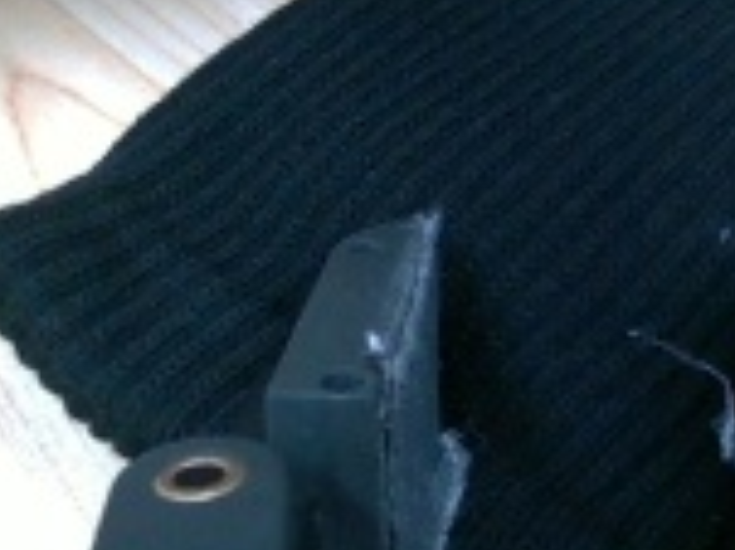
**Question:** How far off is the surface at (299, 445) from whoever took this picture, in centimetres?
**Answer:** Roughly 7 centimetres from the viewpoint.

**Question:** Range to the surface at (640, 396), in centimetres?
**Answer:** It's roughly 10 centimetres from the lens.

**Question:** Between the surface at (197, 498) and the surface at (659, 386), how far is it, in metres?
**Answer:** Around 0.05 metres.

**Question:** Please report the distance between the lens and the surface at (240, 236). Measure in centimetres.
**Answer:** I'd say 11 centimetres.

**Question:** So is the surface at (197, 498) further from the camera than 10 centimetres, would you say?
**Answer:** no

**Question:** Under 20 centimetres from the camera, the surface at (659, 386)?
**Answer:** yes

